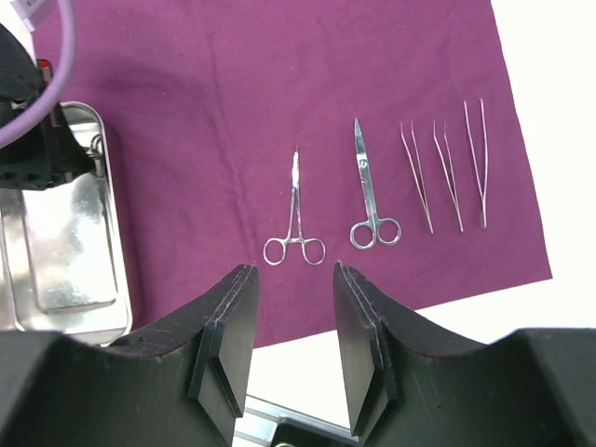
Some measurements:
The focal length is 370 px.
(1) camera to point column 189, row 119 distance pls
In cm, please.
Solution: 38.4 cm
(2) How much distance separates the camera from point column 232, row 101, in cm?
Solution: 38.2 cm
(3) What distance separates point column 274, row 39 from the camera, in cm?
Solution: 37.9 cm
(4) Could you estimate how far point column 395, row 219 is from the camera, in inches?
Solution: 15.0 in
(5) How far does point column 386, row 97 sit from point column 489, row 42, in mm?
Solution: 121 mm
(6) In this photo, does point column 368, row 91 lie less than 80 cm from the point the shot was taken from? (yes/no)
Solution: yes
